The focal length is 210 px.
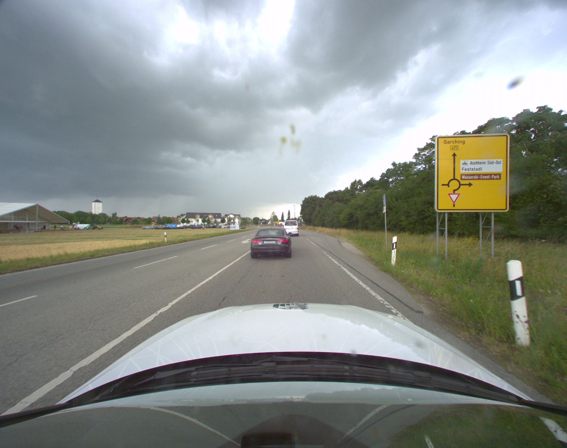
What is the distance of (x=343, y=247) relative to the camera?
1381 centimetres

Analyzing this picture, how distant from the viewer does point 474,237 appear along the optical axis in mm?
13804

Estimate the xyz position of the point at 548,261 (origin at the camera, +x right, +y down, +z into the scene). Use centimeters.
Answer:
(695, 103, 565)

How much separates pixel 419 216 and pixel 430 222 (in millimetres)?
1717

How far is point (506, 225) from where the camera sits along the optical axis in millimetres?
11974

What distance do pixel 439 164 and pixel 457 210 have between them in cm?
188

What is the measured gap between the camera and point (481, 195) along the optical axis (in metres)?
8.09

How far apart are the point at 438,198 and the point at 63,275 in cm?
1349

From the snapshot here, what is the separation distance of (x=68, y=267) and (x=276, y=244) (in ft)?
27.4

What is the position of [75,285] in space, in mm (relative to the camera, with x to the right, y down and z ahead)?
(-5669, 1648, 5666)

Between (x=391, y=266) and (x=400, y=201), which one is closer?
(x=391, y=266)

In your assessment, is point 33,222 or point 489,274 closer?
point 489,274

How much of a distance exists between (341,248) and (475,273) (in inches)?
277

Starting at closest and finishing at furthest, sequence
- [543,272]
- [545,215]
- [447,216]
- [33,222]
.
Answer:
1. [543,272]
2. [545,215]
3. [447,216]
4. [33,222]

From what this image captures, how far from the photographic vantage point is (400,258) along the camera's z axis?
7748 millimetres

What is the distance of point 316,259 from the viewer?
902 centimetres

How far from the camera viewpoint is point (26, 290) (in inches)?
206

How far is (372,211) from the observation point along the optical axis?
27056 mm

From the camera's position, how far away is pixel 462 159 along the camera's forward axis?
8127mm

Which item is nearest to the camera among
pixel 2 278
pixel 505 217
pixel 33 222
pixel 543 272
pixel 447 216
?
pixel 543 272

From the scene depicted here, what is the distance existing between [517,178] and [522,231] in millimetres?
3183

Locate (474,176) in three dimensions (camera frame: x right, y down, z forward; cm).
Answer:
(712, -175, 810)

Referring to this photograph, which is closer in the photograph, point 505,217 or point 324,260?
point 324,260
